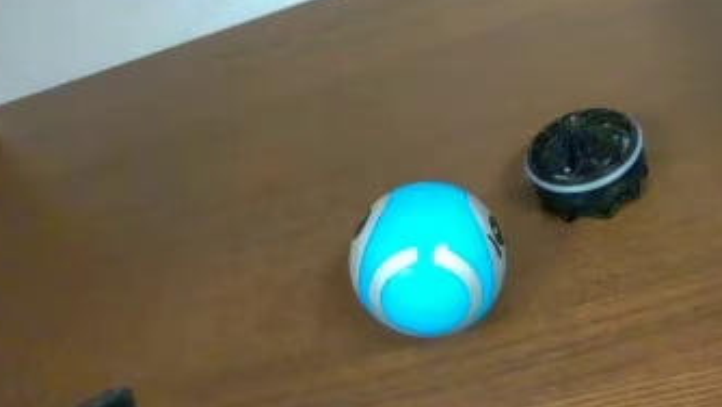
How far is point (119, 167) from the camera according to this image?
52.9cm

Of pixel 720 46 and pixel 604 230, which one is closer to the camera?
pixel 604 230

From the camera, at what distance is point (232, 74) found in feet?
1.867

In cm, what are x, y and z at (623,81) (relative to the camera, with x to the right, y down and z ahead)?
(13.9, -6.5, 35.2)

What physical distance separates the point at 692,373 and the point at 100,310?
309mm

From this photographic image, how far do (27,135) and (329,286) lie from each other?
0.422 metres

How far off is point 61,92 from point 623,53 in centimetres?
53.5

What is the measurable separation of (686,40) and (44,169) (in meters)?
0.474

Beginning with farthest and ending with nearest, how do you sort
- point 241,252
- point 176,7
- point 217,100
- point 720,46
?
point 176,7
point 217,100
point 241,252
point 720,46

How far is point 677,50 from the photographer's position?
0.351 metres

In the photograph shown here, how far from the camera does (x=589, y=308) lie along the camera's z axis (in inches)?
10.30

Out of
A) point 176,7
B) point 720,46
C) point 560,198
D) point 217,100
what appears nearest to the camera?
point 560,198

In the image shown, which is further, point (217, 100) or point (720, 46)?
point (217, 100)

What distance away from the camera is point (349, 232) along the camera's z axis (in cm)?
36.2

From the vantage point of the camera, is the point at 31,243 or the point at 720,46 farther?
the point at 31,243

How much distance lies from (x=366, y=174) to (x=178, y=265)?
0.371 feet

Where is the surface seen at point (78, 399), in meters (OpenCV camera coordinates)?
(-0.129, 0.091, 0.361)

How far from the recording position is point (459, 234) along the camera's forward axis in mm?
253

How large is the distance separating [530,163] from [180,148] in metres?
0.287

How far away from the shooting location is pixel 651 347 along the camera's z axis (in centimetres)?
23.7

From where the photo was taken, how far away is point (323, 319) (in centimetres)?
32.5

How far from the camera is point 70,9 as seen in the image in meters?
0.662

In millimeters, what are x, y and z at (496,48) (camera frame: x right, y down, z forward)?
(85, -97, 429)
